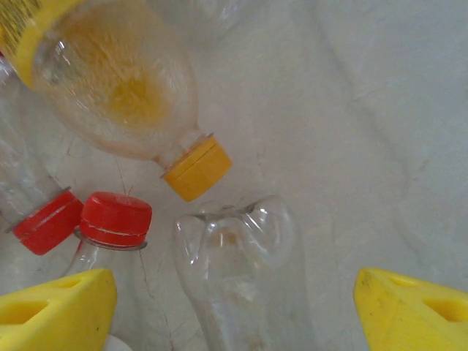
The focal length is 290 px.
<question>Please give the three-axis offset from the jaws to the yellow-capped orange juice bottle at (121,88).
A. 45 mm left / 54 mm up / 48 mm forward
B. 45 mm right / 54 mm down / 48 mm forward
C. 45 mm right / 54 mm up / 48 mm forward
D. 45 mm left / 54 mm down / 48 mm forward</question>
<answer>A.</answer>
